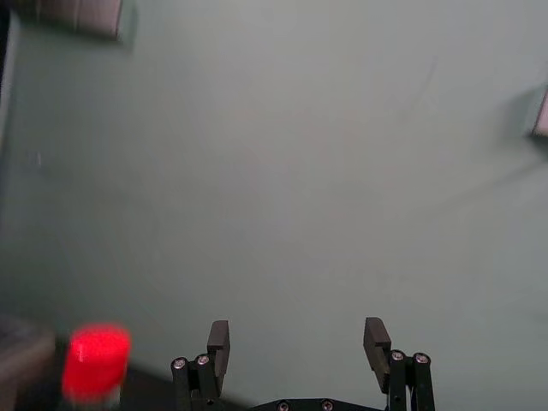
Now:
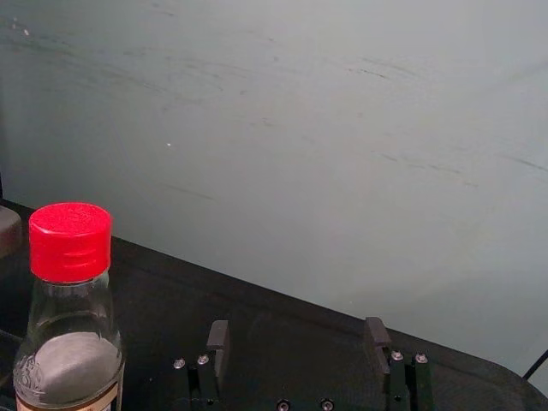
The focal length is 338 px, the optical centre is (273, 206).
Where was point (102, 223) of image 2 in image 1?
[123, 346]
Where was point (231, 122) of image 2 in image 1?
[216, 236]
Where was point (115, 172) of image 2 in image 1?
[100, 282]
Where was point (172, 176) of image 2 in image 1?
[157, 287]
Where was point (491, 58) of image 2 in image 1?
[434, 185]
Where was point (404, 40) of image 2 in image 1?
[362, 171]
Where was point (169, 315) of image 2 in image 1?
out of view
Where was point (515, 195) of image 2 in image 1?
[476, 301]
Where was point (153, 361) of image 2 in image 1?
out of view
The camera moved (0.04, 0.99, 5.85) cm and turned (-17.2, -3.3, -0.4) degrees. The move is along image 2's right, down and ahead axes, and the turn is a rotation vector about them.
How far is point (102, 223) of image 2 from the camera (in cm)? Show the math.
Match in image 1: (123, 346)
Lens distortion: small
Without the rotation = (123, 346) rotated by (17.2, 3.3, 0.4) degrees = (155, 235)
Shift in x = 155 - 102 = 53 px
Pixels from centre = 155 - 273 = -118 px
Depth = (focal length * move right - pixels from centre * move ahead) / shift = (338 * 0.04 - (-118) * 5.85) / 53 = (13.52 - (-690.3)) / 53 = 703.82 / 53 = 13.3 cm
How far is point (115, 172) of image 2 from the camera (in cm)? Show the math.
Match in image 1: (100, 282)
Lens distortion: small
Without the rotation = (100, 282) rotated by (17.2, 3.3, 0.4) degrees = (127, 177)
Shift in x = 127 - 115 = 12 px
Pixels from centre = 127 - 273 = -146 px
Depth = (focal length * move right - pixels from centre * move ahead) / shift = (338 * 0.04 - (-146) * 5.85) / 12 = (13.52 - (-854.1)) / 12 = 867.62 / 12 = 72.3 cm
